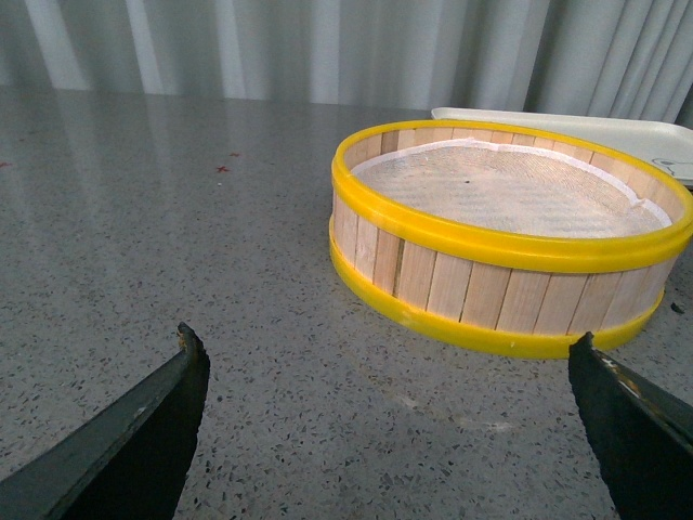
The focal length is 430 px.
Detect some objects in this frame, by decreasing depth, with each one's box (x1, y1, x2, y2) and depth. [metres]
white plastic tray: [432, 107, 693, 187]; 0.601 m
round wooden basket: [330, 120, 693, 358]; 0.205 m

